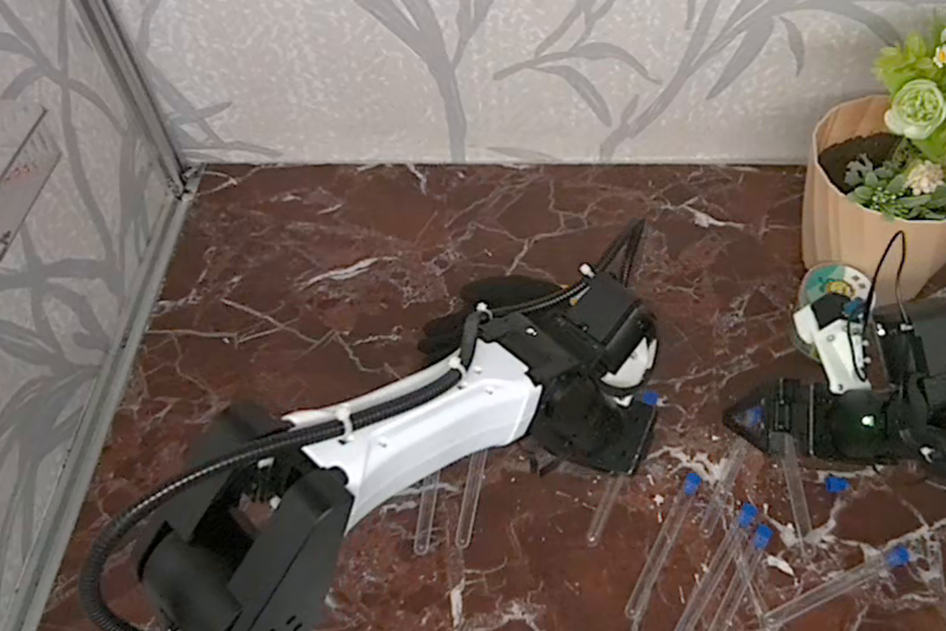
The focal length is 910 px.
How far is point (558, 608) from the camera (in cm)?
86.6
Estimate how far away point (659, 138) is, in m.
1.24
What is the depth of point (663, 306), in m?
1.09
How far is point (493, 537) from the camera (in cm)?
90.9
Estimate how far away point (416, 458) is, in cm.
54.7
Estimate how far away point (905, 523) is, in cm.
92.1
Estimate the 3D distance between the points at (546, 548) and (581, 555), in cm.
3.5
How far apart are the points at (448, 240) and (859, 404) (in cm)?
57.5
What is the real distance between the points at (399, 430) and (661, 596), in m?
0.44
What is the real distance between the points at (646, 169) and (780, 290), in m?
0.25
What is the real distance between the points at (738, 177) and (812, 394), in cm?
50.9
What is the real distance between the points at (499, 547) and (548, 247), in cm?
38.9
